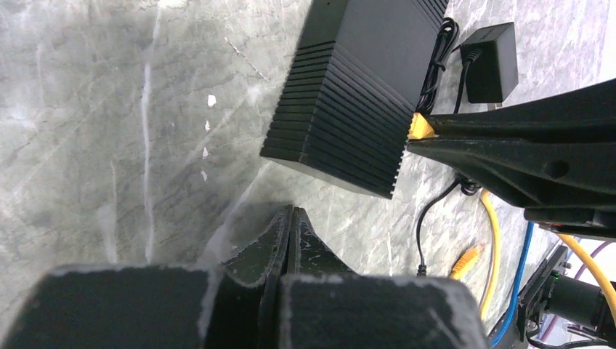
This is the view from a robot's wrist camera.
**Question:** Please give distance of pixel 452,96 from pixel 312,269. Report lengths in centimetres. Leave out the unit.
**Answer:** 21.1

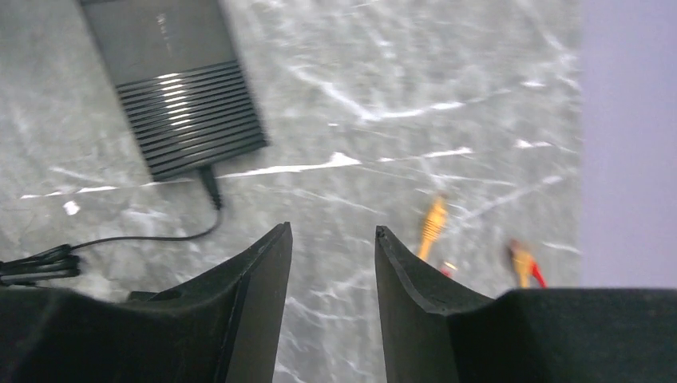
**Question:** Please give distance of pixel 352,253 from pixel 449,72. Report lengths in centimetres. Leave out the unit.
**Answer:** 17.0

